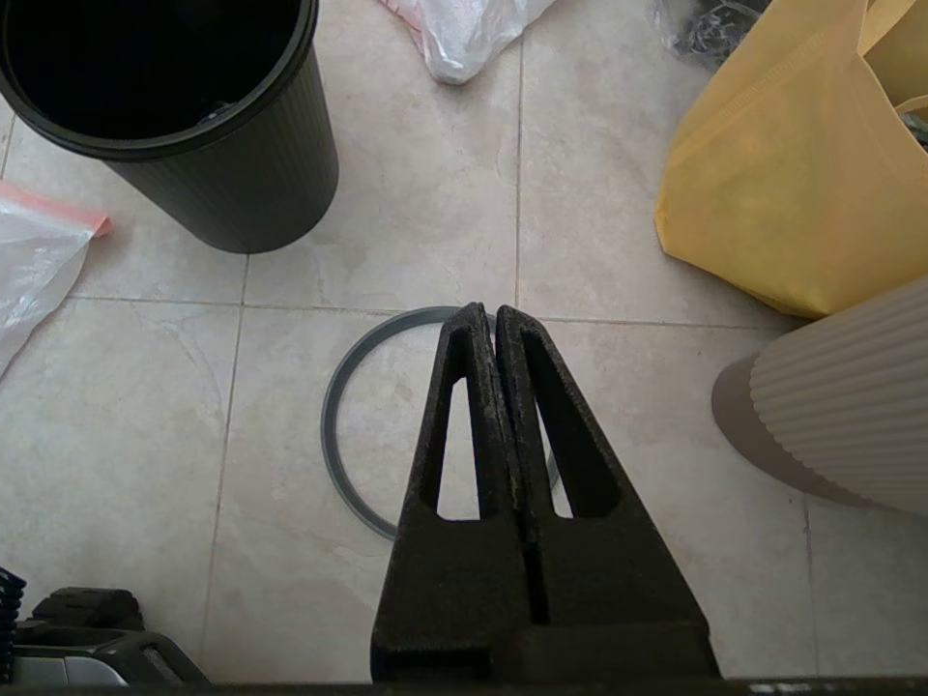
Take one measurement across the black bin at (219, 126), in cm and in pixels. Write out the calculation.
Physical size ≈ 24.2 cm
Endpoints: (29, 126), (330, 126)
Apparent size = 330 − 29 = 301 px
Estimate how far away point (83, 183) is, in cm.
73.6
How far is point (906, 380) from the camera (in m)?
0.397
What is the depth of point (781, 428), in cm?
55.3
